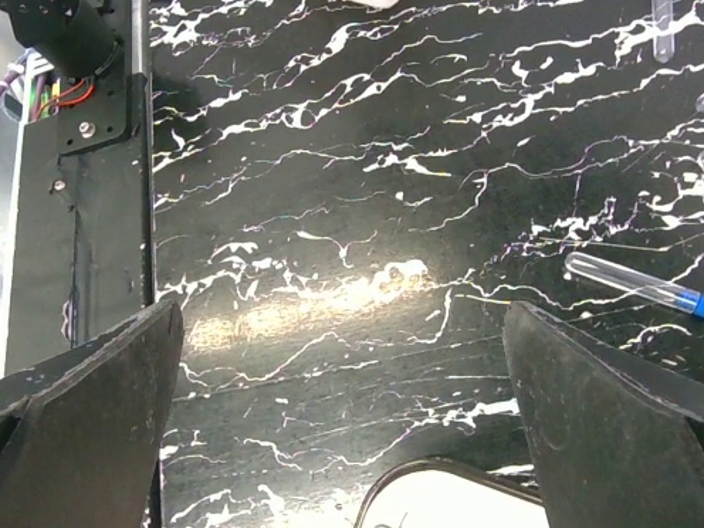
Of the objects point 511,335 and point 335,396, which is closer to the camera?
point 511,335

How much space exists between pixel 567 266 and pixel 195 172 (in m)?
0.292

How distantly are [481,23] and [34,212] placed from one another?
0.406 metres

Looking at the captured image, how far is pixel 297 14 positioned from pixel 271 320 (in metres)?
0.275

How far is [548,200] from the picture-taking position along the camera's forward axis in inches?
14.73

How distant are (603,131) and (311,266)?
0.737 feet

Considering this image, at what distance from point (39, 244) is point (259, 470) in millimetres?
269

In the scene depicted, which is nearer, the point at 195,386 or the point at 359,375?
the point at 359,375

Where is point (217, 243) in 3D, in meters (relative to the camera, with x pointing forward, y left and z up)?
(0.424, 0.102, 0.016)

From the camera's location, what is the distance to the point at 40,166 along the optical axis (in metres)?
0.487

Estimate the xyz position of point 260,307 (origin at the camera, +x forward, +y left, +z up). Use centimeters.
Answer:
(39.8, 6.5, -3.1)

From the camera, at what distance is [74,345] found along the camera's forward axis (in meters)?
0.421

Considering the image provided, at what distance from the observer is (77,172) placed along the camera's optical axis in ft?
1.559

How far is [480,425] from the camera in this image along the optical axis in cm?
33.9

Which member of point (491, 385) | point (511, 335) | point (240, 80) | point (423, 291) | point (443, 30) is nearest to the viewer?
point (511, 335)

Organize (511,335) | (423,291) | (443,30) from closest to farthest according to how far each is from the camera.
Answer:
1. (511,335)
2. (423,291)
3. (443,30)

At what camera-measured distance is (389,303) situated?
37.7 cm

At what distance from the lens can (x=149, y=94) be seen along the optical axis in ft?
1.618

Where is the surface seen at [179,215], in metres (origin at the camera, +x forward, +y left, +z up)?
(0.441, 0.138, 0.039)

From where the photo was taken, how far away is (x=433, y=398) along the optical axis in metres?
0.350

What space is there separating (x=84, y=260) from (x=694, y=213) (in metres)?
0.443

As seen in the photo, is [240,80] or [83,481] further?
[240,80]

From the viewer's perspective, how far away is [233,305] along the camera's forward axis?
1.324 feet
